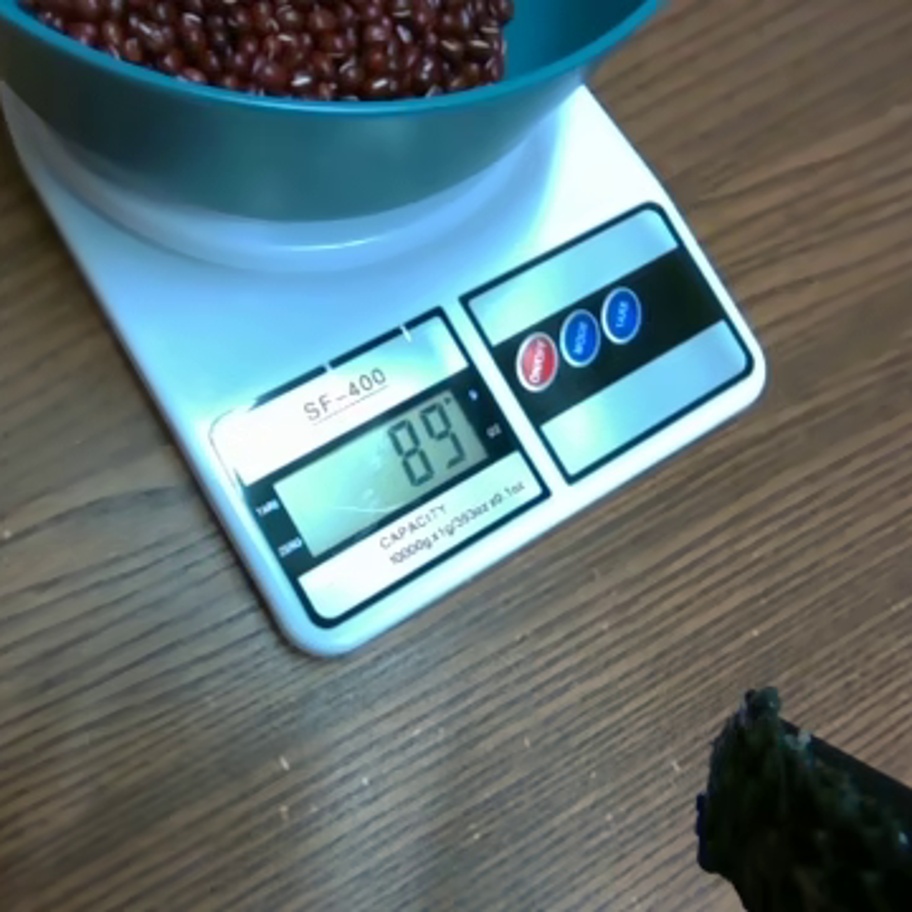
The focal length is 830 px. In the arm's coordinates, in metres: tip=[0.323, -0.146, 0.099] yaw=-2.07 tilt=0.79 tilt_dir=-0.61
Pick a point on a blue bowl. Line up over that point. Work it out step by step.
Blue bowl: pixel (285, 160)
Where the gripper would land: (281, 742)
Error right in the image ~ -0.007 m
Error up in the image ~ 0.099 m
Image right, in the arm's axes = (cos(yaw), sin(yaw)) = (cos(-2.07), sin(-2.07)) = (-0.479, -0.878)
Image up, in the arm's axes = (-sin(yaw), cos(yaw)) = (0.878, -0.479)
Move = error right * image right + error up * image up = -0.007 * (-0.479, -0.878) + 0.099 * (0.878, -0.479) = (0.090, -0.041) m
New position = tip + move = (0.323, -0.146) + (0.090, -0.041) = (0.413, -0.187) m
Distance to move = sqrt(0.090**2 + (-0.041)**2) = 0.099 m
Lined up to begin with (within 0.02 m)? 0.099 >= 0.02, so no
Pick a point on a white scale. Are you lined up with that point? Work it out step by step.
White scale: pixel (429, 366)
Where the gripper would land: (281, 742)
Error right in the image ~ 0.033 m
Error up in the image ~ 0.090 m
Image right, in the arm's axes = (cos(yaw), sin(yaw)) = (cos(-2.07), sin(-2.07)) = (-0.479, -0.878)
Image up, in the arm's axes = (-sin(yaw), cos(yaw)) = (0.878, -0.479)
Move = error right * image right + error up * image up = 0.033 * (-0.479, -0.878) + 0.090 * (0.878, -0.479) = (0.063, -0.072) m
New position = tip + move = (0.323, -0.146) + (0.063, -0.072) = (0.386, -0.218) m
Distance to move = sqrt(0.063**2 + (-0.072)**2) = 0.096 m
Lined up (within 0.02 m)? 0.096 >= 0.02, so no
